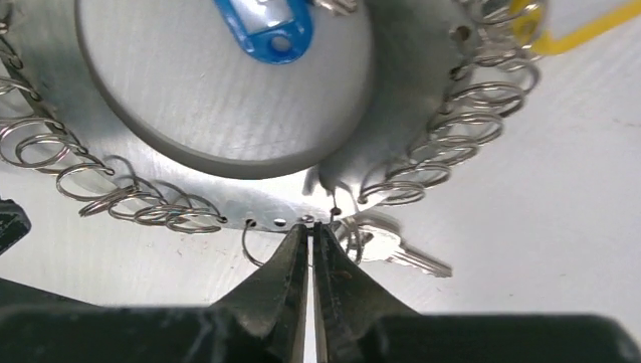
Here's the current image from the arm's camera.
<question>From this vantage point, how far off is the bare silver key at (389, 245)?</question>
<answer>17.8 cm</answer>
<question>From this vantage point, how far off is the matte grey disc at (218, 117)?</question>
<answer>13.9 cm</answer>
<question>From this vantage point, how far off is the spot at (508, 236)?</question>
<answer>17.2 cm</answer>
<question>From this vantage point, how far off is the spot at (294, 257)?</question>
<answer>10.6 cm</answer>
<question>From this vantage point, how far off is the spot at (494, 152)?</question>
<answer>14.4 cm</answer>
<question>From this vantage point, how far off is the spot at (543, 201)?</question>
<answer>15.8 cm</answer>
